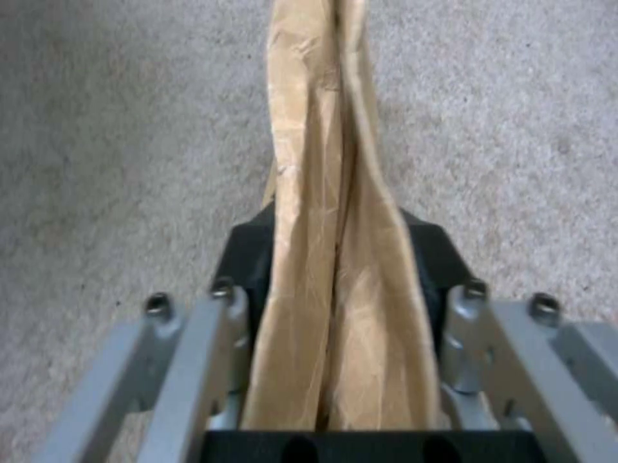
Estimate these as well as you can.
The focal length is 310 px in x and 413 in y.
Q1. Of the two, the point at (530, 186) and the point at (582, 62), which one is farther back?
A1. the point at (582, 62)

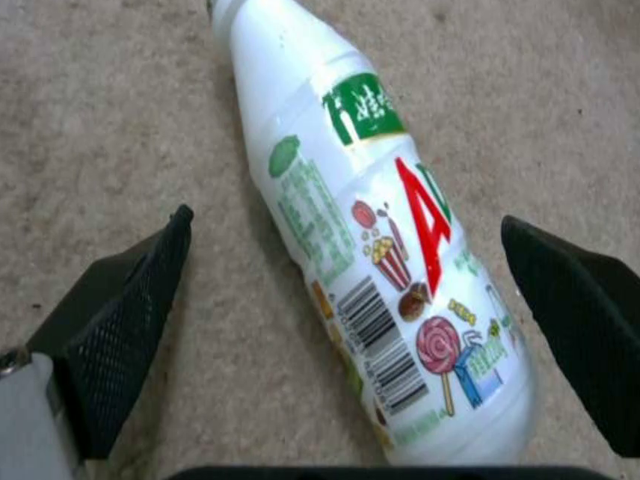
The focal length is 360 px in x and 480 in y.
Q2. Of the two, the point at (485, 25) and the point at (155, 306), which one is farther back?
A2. the point at (485, 25)

